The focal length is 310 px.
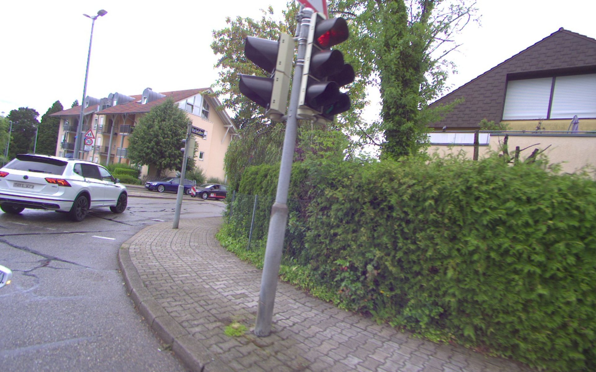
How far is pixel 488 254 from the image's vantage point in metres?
3.15

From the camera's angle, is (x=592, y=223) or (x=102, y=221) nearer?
(x=592, y=223)

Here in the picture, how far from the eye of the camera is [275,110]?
9.76 feet

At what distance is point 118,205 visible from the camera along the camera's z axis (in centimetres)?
1120

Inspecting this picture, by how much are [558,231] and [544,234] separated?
0.14 metres

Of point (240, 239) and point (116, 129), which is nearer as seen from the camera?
point (240, 239)

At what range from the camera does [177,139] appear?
32.4m

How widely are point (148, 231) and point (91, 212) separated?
3.84 metres

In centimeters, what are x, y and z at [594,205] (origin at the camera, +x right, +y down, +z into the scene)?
(265, 10, 274)

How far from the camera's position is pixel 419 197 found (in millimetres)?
3591

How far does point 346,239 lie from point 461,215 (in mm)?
1429

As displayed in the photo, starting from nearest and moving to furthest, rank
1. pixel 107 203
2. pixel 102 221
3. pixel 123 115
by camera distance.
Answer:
pixel 102 221, pixel 107 203, pixel 123 115

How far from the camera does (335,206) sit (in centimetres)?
433

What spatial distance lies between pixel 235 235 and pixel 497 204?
234 inches

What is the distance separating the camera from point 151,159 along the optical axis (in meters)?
30.7

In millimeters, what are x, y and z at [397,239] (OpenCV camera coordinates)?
(1202, 534, 3768)

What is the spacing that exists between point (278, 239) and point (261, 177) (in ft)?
6.28

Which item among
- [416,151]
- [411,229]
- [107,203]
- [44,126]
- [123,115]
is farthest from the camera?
[44,126]

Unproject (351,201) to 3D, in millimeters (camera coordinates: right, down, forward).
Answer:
(706, 89, 4140)

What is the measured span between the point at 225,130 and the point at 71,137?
2686 cm

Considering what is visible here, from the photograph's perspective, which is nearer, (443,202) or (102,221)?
(443,202)

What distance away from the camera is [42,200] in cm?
743

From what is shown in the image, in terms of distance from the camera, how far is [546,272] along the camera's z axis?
2.96 metres
